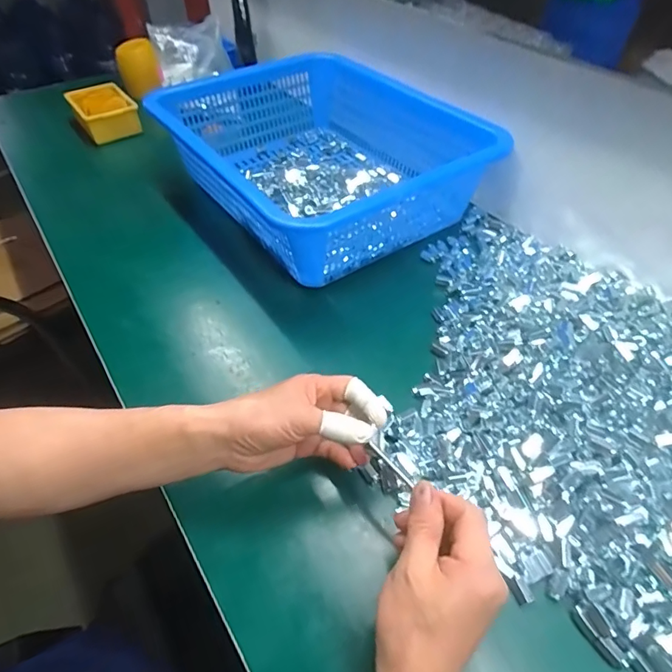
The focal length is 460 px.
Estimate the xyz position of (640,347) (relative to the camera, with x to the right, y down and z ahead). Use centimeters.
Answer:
(30.0, 1.2, 45.5)

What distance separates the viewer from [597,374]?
43.5 centimetres

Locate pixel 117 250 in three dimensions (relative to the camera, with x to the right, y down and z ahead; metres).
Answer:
(-0.355, -0.139, 0.750)

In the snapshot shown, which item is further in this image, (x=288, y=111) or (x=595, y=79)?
(x=288, y=111)

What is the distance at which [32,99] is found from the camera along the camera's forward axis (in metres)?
0.982

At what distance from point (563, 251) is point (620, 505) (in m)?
0.365

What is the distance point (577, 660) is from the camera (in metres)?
0.330

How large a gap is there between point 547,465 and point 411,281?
0.337 m

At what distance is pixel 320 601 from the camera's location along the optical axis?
35.8 centimetres

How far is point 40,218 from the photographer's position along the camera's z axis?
795 mm

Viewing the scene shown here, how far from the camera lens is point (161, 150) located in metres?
0.876

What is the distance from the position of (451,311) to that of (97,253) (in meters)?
0.569

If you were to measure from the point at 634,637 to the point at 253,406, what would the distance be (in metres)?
0.320

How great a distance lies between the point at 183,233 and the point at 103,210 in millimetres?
193

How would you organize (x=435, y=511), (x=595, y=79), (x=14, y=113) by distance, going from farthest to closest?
(x=14, y=113) → (x=595, y=79) → (x=435, y=511)

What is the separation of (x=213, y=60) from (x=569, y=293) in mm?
856

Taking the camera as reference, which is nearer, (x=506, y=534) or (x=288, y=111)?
(x=506, y=534)

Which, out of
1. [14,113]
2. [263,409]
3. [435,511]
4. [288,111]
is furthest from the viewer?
[14,113]

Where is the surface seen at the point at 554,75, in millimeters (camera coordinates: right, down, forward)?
(316, -377, 670)

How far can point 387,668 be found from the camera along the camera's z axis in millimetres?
281

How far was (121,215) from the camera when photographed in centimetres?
80.2

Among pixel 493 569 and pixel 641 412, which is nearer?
pixel 493 569

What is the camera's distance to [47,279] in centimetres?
113.2
